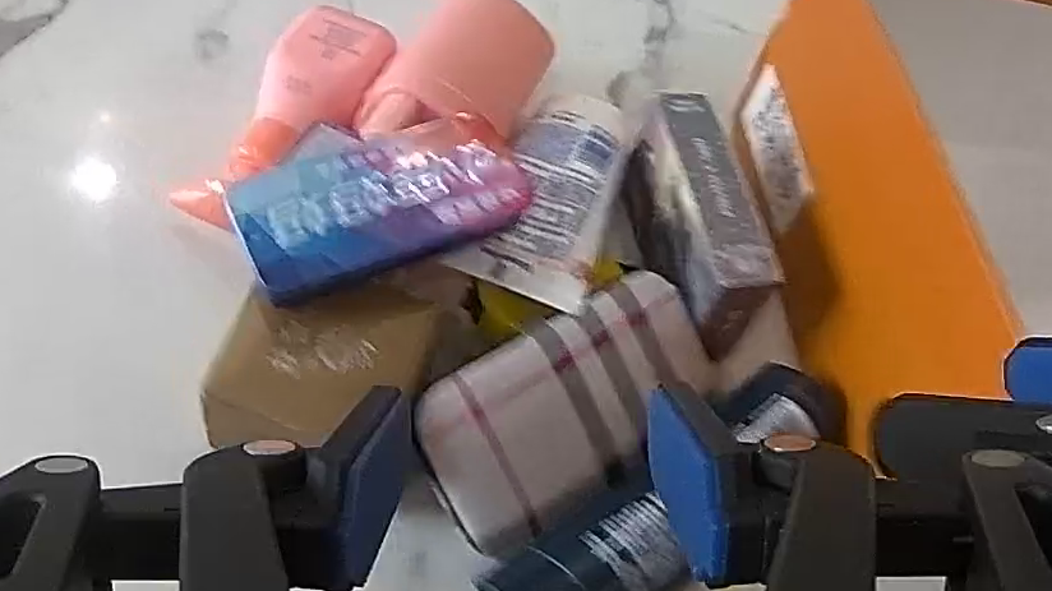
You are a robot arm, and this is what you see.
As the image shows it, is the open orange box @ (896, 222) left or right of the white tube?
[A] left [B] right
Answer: B
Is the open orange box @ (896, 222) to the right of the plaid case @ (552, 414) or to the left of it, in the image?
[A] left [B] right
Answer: B
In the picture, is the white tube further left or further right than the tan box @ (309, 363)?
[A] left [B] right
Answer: B
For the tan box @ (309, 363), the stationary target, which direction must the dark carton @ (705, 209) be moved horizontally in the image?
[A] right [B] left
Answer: B
